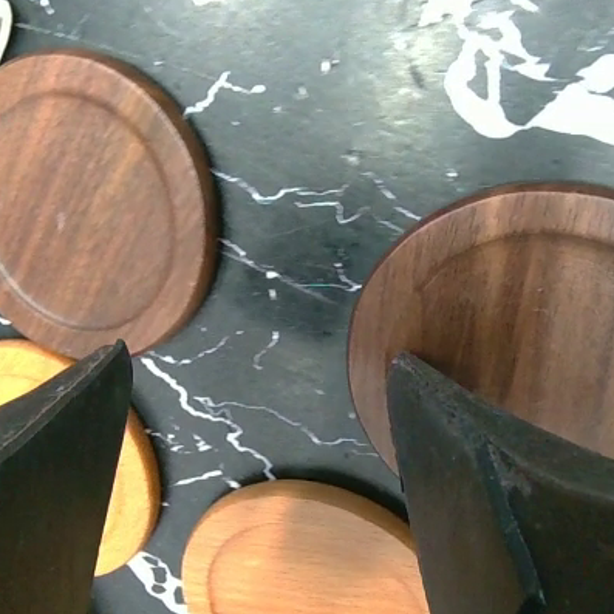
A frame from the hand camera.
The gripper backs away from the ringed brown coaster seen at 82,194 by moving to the right.
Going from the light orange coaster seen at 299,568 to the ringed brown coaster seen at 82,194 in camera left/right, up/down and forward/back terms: 2.4 inches left, 4.3 inches up and 0.4 inches back.
